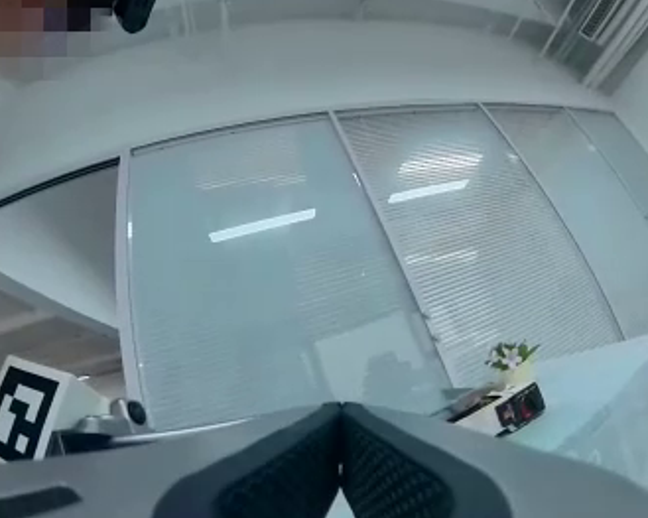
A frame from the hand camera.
please estimate depth for the spot at 505,402
0.56m.
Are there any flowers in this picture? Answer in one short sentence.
Yes, there is a small bunch of flowers at the lower right.
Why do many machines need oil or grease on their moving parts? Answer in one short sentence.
Lubrication reduces friction and wear between parts that rub against each other.
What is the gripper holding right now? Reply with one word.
Nothing
distance from camera to the spot at pixel 436,308?
1.16m.
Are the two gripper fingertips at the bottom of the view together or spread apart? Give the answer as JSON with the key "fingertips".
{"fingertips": "together"}
